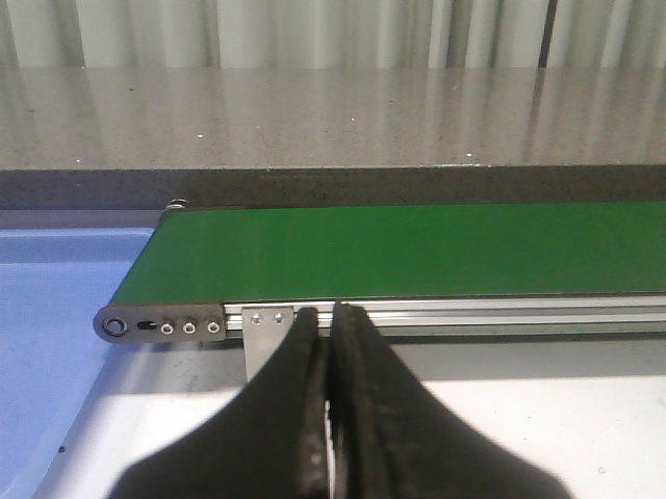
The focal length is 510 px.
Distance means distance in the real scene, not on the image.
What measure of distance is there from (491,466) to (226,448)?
0.105ft

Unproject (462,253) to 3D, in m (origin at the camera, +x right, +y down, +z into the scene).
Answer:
(0.098, 0.020, 0.391)

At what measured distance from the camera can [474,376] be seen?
37.3 cm

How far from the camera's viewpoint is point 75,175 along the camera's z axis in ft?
1.621

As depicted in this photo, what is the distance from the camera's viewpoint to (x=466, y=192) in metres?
0.517

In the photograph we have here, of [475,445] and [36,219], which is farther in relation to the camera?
[36,219]

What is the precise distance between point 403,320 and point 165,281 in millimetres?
165

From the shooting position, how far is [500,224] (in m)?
0.437

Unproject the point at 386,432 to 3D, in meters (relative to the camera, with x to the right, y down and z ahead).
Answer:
(0.007, 0.028, 0.068)

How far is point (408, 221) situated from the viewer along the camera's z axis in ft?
1.447

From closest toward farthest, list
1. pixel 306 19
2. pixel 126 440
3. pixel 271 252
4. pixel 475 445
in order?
pixel 475 445 < pixel 126 440 < pixel 271 252 < pixel 306 19

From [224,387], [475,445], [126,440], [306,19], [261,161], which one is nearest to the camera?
[475,445]

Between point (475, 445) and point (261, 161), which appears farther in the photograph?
point (261, 161)

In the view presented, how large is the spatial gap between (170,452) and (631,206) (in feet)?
1.633

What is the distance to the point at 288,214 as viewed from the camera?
454 mm

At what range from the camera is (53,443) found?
0.315m

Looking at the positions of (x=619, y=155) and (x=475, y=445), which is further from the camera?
(x=619, y=155)

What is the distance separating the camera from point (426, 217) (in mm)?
449

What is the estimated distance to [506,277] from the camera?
35.9 cm

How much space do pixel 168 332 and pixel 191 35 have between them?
33.97 inches

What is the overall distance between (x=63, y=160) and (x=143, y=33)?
63.1 cm

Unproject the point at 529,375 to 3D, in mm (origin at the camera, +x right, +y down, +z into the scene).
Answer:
(142, 109, 374)
